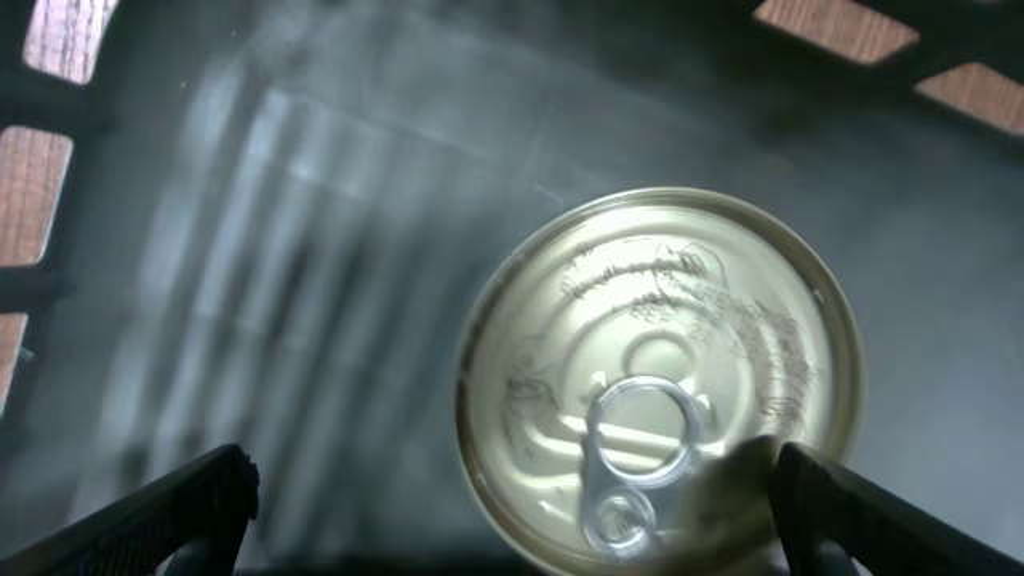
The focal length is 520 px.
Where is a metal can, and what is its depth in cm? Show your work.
Location: (663, 343)
Edges: (458, 380), (863, 380)
Size in the image = 863 - 458 = 405 px
Actual size ~ 10.1 cm
Distance = focal length * actual size / size in the image = 520 * 10.1 / 405 = 13.0 cm
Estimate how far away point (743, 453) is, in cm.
12.2
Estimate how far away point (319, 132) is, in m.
0.118
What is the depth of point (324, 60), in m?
0.116
